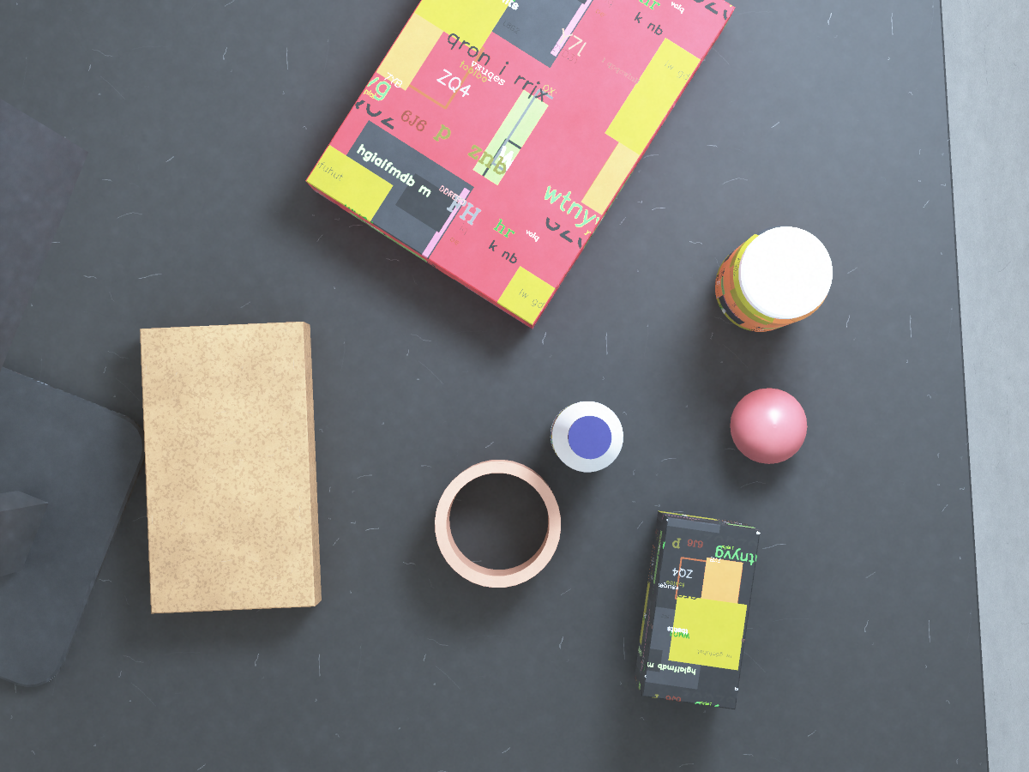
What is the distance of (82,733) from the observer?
1185mm

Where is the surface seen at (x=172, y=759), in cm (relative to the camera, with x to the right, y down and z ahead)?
(-26.2, 28.6, 118.4)

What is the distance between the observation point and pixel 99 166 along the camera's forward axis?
46.99 inches

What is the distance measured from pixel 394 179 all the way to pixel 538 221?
0.110 metres

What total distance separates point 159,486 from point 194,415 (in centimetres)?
5.9

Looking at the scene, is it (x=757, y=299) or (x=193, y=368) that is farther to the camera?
(x=193, y=368)

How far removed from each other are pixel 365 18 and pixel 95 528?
44.3cm

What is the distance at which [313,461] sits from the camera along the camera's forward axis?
117.4cm

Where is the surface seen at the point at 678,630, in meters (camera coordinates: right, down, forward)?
(0.117, 0.174, 1.107)

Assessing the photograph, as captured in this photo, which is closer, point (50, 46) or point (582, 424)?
point (582, 424)

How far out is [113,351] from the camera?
119.1cm

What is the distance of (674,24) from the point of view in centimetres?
114.0

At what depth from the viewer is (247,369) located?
115.0 cm

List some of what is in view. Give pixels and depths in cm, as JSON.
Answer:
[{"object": "ball", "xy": [768, 425], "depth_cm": 113.0}, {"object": "box", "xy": [230, 467], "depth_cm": 114.9}]

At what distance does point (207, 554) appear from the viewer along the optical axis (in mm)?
1148

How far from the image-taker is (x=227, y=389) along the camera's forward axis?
1.150 meters

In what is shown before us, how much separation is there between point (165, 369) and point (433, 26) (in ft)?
1.057
